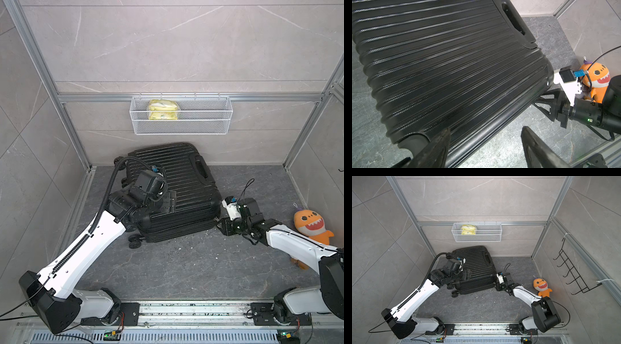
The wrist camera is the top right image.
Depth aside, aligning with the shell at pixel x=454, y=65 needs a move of 57 mm to the left and 36 mm up.
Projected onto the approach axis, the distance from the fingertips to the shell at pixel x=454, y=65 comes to 101 mm.
